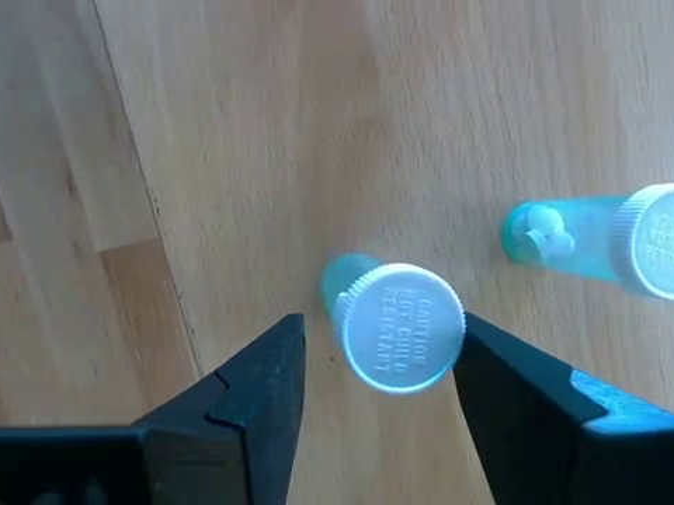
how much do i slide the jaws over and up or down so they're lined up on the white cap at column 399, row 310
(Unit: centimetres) right 0.1 / up 1.3
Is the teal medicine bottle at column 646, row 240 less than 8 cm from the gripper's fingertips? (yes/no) Yes.
